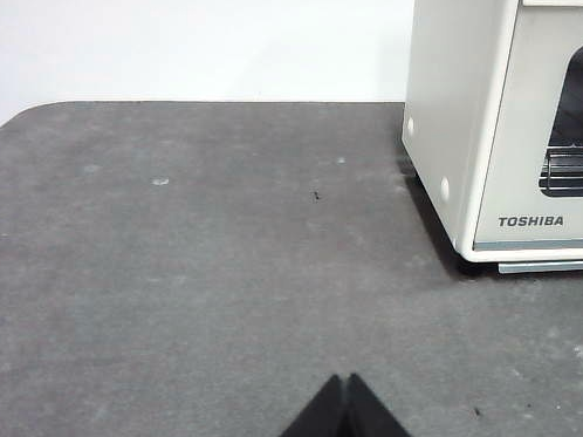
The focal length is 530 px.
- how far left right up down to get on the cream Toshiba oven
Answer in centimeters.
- That's 11.7 centimetres right and 3.3 centimetres up.
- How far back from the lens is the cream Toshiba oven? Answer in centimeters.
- It's 29.8 centimetres away.
